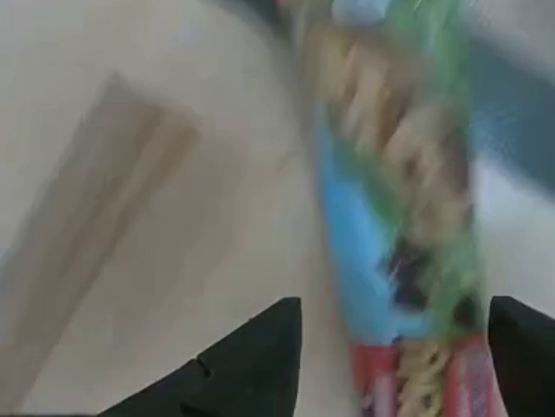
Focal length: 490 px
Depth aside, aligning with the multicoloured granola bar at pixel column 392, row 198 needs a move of 0.1cm to the left and 2.4cm up.
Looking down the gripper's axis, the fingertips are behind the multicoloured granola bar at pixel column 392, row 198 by 0.9cm.
